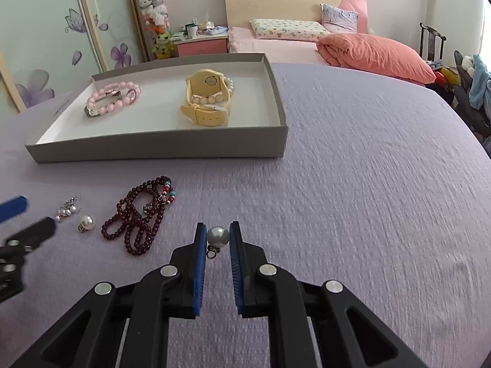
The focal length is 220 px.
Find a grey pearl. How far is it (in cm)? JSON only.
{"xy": [217, 237], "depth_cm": 11.7}
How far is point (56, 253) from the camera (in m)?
0.142
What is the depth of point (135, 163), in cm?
20.4
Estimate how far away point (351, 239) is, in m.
0.132
